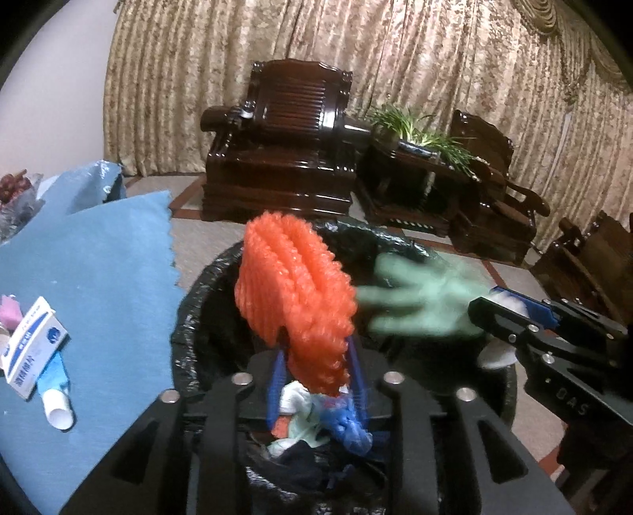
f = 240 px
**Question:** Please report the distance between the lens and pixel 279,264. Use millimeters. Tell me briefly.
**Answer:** In this image, the depth of pixel 279,264 is roughly 115 millimeters.

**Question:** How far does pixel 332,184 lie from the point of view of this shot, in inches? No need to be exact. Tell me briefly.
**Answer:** In this image, the depth of pixel 332,184 is roughly 45 inches.

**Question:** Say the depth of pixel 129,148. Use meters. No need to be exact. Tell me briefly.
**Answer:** Pixel 129,148 has a depth from the camera of 1.53 meters.

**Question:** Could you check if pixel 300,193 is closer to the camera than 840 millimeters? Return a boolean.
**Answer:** false

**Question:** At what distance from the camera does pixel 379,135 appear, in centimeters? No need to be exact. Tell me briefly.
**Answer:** In this image, the depth of pixel 379,135 is roughly 148 centimeters.

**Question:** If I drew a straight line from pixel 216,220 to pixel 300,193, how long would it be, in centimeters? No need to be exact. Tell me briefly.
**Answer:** Straight-line distance, pixel 216,220 to pixel 300,193: 50 centimeters.

